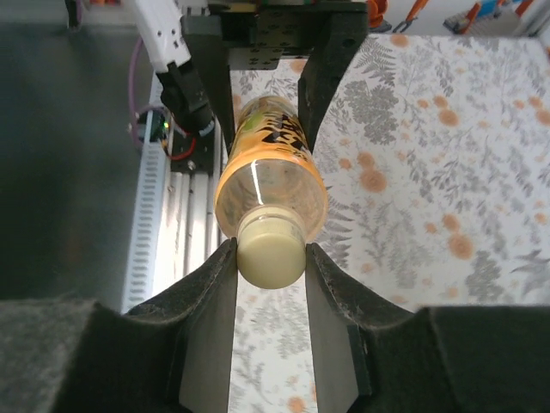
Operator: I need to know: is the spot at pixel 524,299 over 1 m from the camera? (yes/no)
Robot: No.
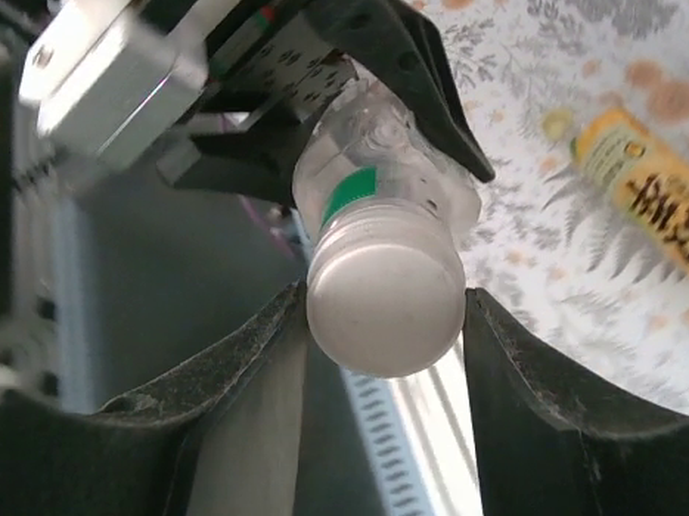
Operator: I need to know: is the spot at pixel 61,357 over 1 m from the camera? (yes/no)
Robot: No.
